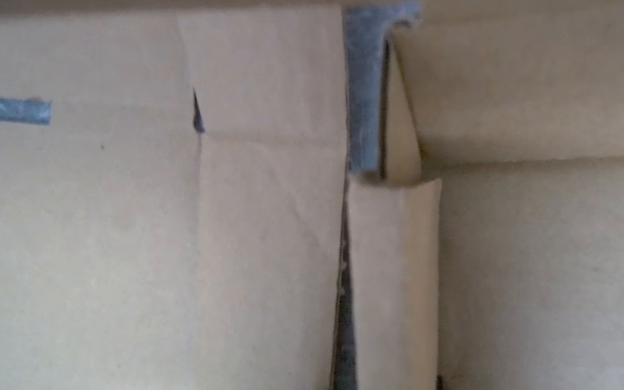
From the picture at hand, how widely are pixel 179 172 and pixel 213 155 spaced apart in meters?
0.014

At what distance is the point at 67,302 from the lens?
0.431ft

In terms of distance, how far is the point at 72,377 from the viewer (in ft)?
0.435

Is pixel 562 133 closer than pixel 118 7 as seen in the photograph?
Yes

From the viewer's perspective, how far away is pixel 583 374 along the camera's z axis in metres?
0.076

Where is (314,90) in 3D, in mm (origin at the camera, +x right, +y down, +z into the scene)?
(2, -24, 91)

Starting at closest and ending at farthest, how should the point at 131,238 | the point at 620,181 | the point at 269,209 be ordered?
the point at 620,181 < the point at 269,209 < the point at 131,238

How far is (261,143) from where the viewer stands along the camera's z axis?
9.8 cm

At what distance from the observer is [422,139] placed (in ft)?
0.271

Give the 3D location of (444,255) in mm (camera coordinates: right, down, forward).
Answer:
(34, 14, 86)

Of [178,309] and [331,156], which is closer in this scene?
[331,156]

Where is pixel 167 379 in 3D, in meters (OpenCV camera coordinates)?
(-0.043, 0.053, 0.119)

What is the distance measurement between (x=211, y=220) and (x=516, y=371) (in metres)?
0.089

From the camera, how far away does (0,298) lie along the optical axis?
0.142m

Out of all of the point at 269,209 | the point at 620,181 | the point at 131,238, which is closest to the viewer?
the point at 620,181

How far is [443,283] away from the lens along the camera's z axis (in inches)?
3.44

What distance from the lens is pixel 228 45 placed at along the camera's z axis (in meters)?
0.099

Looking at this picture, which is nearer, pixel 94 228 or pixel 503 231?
pixel 503 231

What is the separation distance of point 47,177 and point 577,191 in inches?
5.97

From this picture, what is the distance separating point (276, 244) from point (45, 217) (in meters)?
0.081

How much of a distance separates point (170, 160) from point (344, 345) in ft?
0.226

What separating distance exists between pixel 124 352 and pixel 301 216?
7.5 cm

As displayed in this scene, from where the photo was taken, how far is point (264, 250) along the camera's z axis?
100 millimetres
